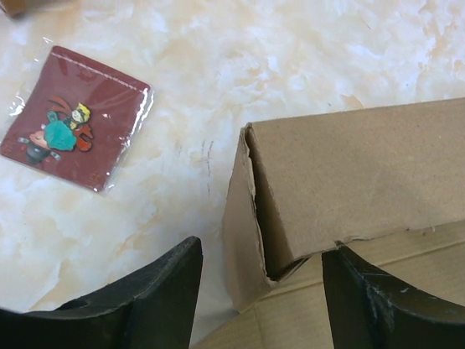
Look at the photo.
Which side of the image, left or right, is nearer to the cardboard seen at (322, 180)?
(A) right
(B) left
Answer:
A
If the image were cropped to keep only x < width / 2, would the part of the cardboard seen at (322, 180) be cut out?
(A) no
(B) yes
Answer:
B
